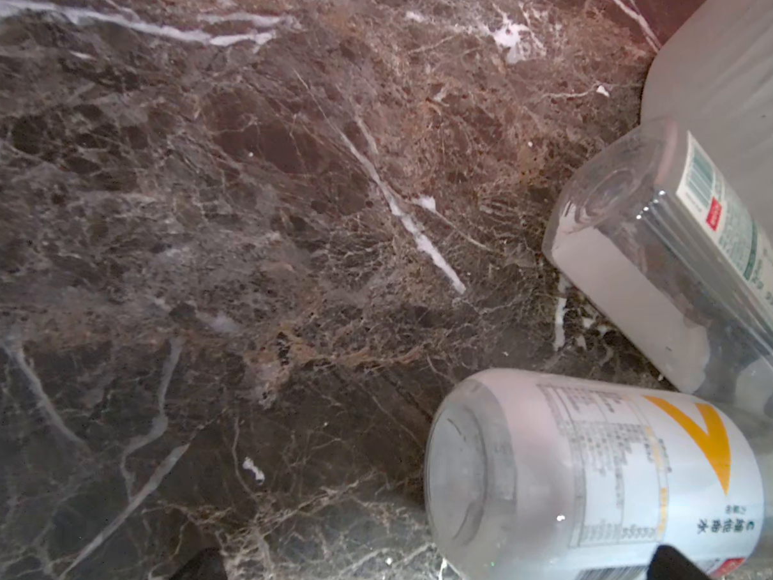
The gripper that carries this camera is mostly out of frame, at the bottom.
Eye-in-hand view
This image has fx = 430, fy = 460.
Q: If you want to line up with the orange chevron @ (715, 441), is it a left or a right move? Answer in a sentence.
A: Relative to my fingers, the orange chevron @ (715, 441) is on my right.
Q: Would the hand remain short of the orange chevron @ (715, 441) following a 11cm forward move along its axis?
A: no
